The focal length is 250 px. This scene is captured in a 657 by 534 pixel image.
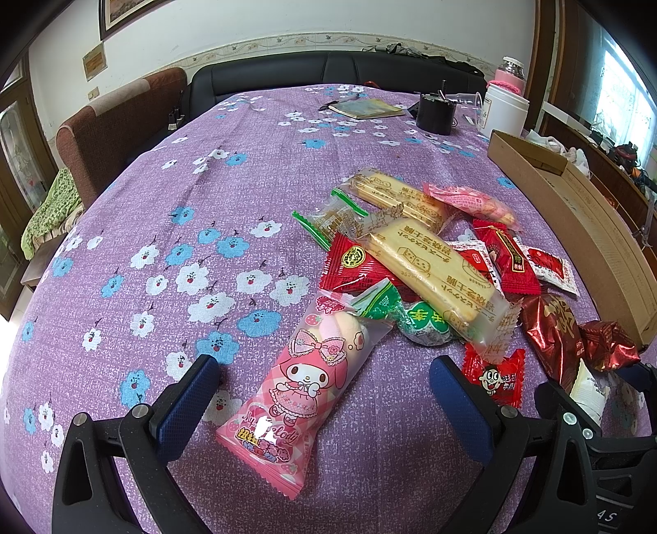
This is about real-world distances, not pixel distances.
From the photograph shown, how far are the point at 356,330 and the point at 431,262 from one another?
0.162 ft

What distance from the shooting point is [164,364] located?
110 mm

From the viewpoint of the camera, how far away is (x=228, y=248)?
15.7cm

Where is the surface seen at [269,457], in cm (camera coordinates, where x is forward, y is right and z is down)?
(7.5, -2.0, 6.4)

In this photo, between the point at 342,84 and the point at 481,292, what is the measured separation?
0.573 meters

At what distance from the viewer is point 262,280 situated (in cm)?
14.3

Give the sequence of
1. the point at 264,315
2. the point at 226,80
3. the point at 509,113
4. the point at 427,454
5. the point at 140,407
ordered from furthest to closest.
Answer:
the point at 226,80
the point at 509,113
the point at 264,315
the point at 427,454
the point at 140,407

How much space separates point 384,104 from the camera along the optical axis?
14.20 inches

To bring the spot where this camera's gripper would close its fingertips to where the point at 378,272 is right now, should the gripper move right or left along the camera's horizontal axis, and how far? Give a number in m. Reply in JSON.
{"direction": "right", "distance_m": 0.026}

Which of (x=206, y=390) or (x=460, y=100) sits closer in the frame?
(x=206, y=390)

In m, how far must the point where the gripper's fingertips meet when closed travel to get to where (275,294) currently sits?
0.040

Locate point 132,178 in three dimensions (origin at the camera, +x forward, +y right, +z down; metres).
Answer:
(0.227, -0.239, -0.130)

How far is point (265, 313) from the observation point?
12.9 cm

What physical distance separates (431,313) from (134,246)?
0.705ft

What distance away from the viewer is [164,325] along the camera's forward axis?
12.3 cm

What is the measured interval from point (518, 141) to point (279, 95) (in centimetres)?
47.7

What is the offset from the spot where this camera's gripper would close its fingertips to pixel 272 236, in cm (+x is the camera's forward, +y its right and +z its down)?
(3.3, -3.4, -6.6)

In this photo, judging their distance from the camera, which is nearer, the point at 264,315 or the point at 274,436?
the point at 274,436

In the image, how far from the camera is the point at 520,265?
12.6 cm

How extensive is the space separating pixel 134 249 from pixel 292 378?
0.168 meters

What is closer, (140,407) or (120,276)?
(140,407)

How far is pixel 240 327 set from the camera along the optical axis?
0.405 feet

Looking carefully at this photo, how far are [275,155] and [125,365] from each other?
9.03 inches

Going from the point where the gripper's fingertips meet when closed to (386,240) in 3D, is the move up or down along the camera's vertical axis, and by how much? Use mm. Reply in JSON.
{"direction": "up", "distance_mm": 55}

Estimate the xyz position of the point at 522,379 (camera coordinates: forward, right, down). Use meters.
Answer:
(0.093, 0.102, 0.049)

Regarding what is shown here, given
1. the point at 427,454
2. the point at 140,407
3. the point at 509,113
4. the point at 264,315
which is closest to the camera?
the point at 140,407

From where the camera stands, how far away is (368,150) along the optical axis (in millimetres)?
240
